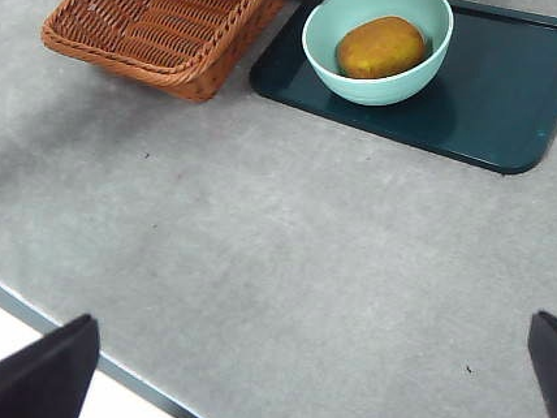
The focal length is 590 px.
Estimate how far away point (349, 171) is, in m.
0.468
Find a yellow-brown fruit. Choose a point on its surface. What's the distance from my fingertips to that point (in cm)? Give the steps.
Where the fingertips would meet: pixel (318, 332), depth ≈ 12.3 cm
Yellow-brown fruit: pixel (381, 47), depth ≈ 46.7 cm
Forward = object depth - fingertip depth = 46.7 - 12.3 = 34.4 cm
Right of the fingertips ≈ 5.3 cm
Down from the fingertips ≈ -14.4 cm
Distance = √(forward² + right² + down²) = √(34.4² + 5.3² + (-14.4)²) = 37.7 cm
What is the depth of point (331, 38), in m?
0.500
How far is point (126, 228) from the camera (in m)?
0.477
